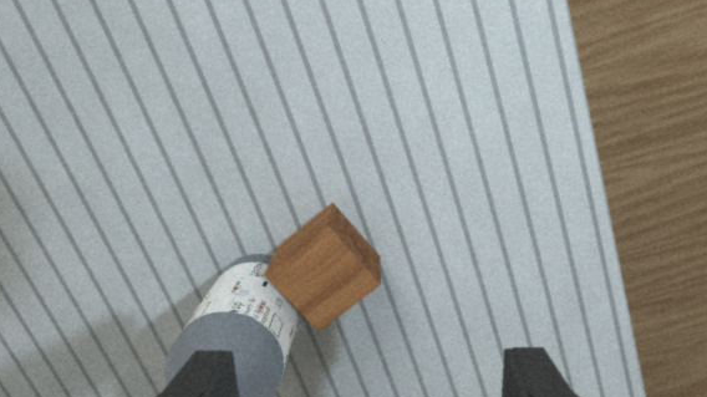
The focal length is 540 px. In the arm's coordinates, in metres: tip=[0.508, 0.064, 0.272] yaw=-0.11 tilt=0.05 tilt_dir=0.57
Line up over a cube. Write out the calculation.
Cube: pixel (325, 268)
Going straight down, the gripper lands at: (371, 209)
Error right in the picture ≈ -0.026 m
Error up in the picture ≈ -0.020 m
Picture right, in the arm's axes = (cos(yaw), sin(yaw)) = (cos(-0.11), sin(-0.11)) = (0.994, -0.110)
Picture up, in the arm's axes = (-sin(yaw), cos(yaw)) = (0.110, 0.994)
Move = error right * picture right + error up * picture up = -0.026 * (0.994, -0.110) + (-0.020) * (0.110, 0.994) = (-0.028, -0.017) m
New position = tip + move = (0.508, 0.064) + (-0.028, -0.017) = (0.480, 0.047) m
Distance to move = sqrt((-0.028)^2 + (-0.017)^2) = 0.033 m
Lined up before the move (within 0.02 m)? 0.033 >= 0.02, so no
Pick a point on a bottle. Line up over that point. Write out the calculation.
Bottle: pixel (244, 330)
Going straight down, the gripper lands at: (371, 209)
Error right in the picture ≈ -0.061 m
Error up in the picture ≈ -0.031 m
Picture right, in the arm's axes = (cos(yaw), sin(yaw)) = (cos(-0.11), sin(-0.11)) = (0.994, -0.110)
Picture up, in the arm's axes = (-sin(yaw), cos(yaw)) = (0.110, 0.994)
Move = error right * picture right + error up * picture up = -0.061 * (0.994, -0.110) + (-0.031) * (0.110, 0.994) = (-0.064, -0.024) m
New position = tip + move = (0.508, 0.064) + (-0.064, -0.024) = (0.444, 0.040) m
Distance to move = sqrt((-0.064)^2 + (-0.024)^2) = 0.068 m
Lined up before the move (within 0.02 m)? 0.068 >= 0.02, so no
